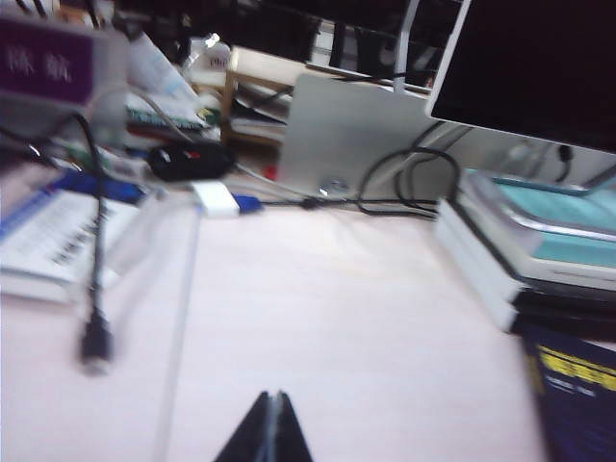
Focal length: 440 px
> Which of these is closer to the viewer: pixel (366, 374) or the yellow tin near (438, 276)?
Not in the image
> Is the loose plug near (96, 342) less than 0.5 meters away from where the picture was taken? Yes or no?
Yes
